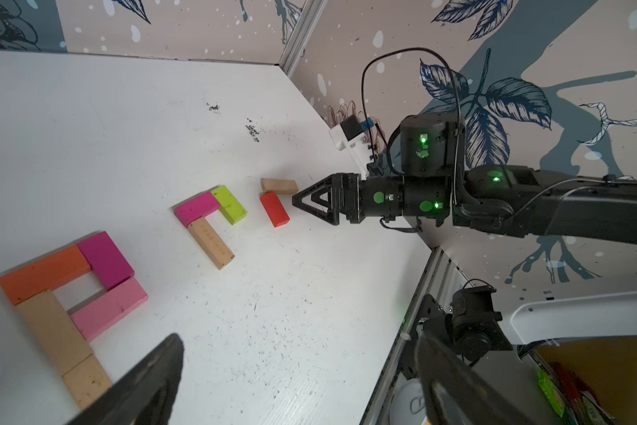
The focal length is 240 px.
(1) Side offset from my fingertips to the magenta block at [204, 205]?
Solution: Left 5.7 inches.
(2) Side offset from my fingertips to the pink block at [100, 315]?
Solution: Left 7.9 inches.
(3) Side offset from my fingertips to the wood block at [48, 273]?
Solution: Left 9.9 inches.
(4) If the hand keeps moving straight where it points, how far until the fingertips are level with the wood block at [48, 273]?
Solution: 4.9 inches.
(5) How far in front of the tool tip does the magenta block at [204, 205] sit along the gripper's pointing direction, ignoring sideways offset?
Solution: 10.4 inches.
(6) Let me know the depth of the pink block at [100, 315].
Solution: 9.5 inches.
